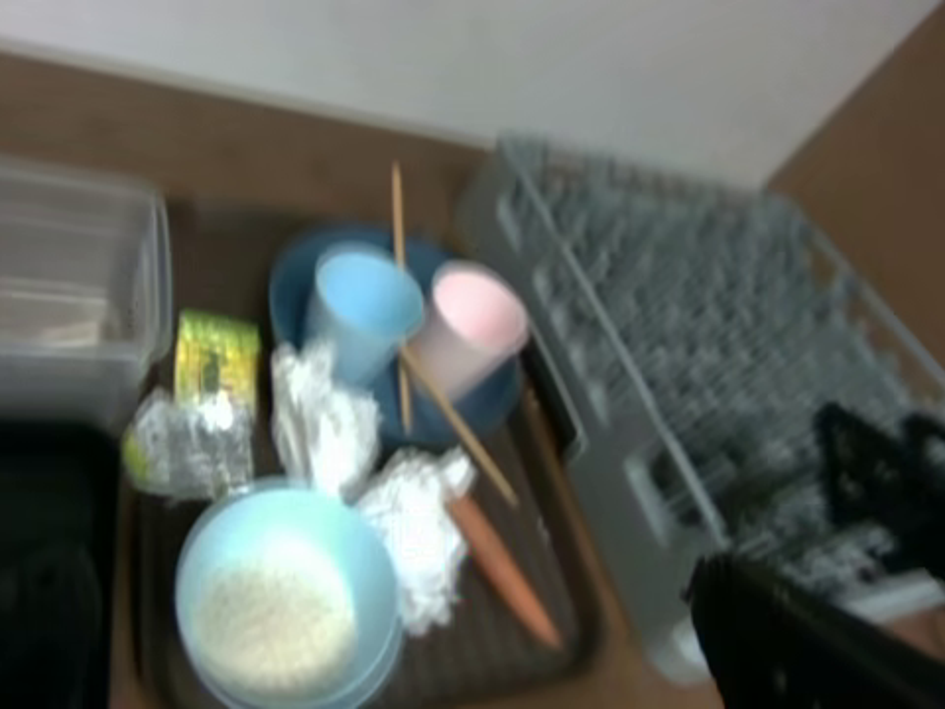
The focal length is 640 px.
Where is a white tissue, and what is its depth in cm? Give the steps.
Location: (325, 416)
Edge pixels: (272, 421), (378, 421)
Size in pixels = 378 - 272 = 106 px
Actual size ≈ 6.8 cm
Distance = focal length * actual size / size in pixels = 640 * 6.8 / 106 = 41.1 cm
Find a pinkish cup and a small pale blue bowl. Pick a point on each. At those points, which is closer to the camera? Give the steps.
Pinkish cup: at (475, 331), depth ≈ 48.7 cm
Small pale blue bowl: at (282, 511), depth ≈ 37.0 cm
Compare the depths: 37.0 < 48.7
Closer to the camera: small pale blue bowl
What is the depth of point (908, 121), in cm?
86.0
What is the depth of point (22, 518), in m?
0.345
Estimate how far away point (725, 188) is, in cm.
80.1
